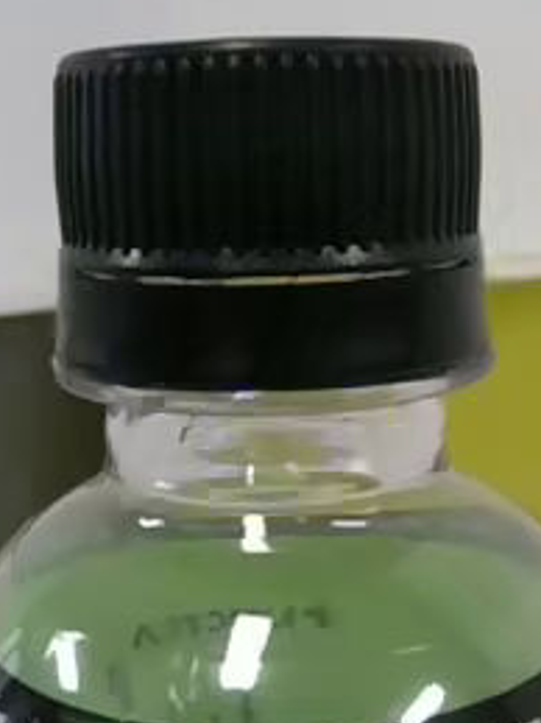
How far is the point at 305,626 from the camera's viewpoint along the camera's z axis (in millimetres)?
80

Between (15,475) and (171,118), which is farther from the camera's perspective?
(15,475)

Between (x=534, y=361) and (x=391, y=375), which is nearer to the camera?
(x=391, y=375)

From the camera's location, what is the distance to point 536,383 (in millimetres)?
289

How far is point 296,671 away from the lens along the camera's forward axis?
3.07 inches

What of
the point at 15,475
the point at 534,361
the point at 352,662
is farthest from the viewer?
the point at 15,475

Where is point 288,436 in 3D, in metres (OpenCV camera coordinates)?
(0.001, 0.006, 0.086)

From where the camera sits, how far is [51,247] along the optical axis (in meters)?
0.523

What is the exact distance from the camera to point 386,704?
77 millimetres

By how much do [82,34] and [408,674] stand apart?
465 millimetres

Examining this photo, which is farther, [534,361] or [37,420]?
[37,420]

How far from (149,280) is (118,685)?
1.20 inches

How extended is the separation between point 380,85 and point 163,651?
0.147 ft

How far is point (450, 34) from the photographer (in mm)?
461

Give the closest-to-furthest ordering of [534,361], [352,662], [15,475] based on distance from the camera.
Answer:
[352,662] → [534,361] → [15,475]

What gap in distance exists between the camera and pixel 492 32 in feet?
1.497

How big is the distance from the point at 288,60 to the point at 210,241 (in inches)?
0.55

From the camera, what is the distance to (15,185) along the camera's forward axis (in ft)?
1.715

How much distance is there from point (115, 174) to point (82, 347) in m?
0.014

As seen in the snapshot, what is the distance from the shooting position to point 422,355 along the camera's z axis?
87 mm

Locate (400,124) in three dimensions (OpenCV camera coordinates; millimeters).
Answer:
(10, -18, 84)

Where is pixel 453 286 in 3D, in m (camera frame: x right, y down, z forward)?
(0.015, -0.006, 0.089)
